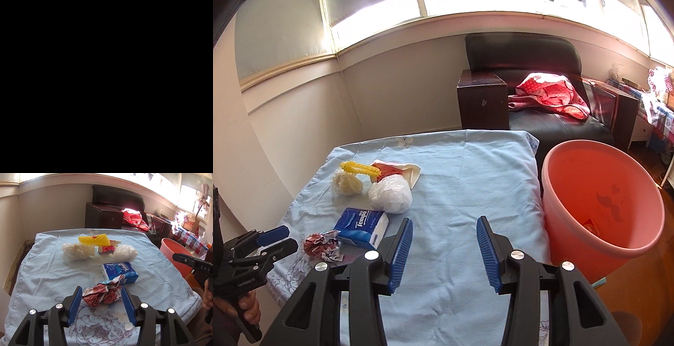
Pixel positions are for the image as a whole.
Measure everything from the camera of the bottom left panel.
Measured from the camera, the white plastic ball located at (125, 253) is 0.24 m away.
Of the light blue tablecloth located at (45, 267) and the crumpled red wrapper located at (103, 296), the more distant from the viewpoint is the light blue tablecloth.
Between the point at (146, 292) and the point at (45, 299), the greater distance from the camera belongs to the point at (146, 292).
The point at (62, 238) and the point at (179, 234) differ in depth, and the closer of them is the point at (62, 238).
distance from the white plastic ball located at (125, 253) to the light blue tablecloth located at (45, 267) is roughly 0.22 m
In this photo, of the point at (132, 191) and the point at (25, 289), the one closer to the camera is the point at (25, 289).
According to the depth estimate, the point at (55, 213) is 1.03 m from the camera.
